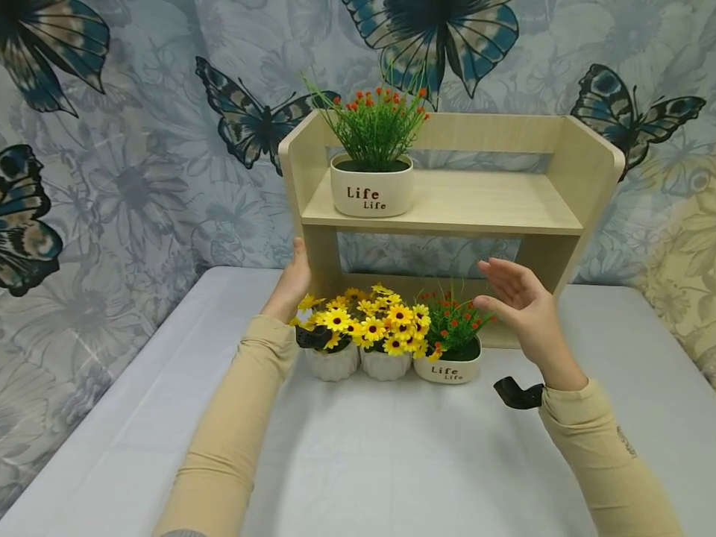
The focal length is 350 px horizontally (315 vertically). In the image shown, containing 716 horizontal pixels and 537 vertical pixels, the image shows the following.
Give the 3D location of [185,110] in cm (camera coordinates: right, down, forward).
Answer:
(-29.7, -30.4, 63.3)

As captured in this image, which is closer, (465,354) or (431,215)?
(431,215)

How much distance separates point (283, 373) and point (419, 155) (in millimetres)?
463

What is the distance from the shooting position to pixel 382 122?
0.427 m

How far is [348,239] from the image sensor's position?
796 millimetres

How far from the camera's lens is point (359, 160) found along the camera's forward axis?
46.1 cm

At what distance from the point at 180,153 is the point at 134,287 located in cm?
28.7

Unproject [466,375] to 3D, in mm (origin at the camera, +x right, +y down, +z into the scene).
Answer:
(181, 198, 568)

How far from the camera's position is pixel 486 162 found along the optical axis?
608mm

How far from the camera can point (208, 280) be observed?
2.813ft

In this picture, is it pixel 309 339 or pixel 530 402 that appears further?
pixel 309 339

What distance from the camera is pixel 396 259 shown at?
82.2cm

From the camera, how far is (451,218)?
0.476 meters

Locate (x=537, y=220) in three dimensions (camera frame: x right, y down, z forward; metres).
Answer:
(0.249, -0.075, 0.465)

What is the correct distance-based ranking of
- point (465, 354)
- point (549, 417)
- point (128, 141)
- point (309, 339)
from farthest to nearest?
point (128, 141), point (465, 354), point (309, 339), point (549, 417)

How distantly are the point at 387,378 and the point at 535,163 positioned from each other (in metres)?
0.489

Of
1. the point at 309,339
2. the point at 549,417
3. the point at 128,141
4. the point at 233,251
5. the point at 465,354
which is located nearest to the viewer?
the point at 549,417

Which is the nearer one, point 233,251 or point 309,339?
point 309,339

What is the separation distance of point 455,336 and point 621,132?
45.4 cm

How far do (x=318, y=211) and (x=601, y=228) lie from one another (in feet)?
1.943

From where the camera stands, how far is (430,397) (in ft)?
1.862

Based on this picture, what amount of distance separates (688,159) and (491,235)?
0.363 metres

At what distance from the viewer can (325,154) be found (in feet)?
1.975
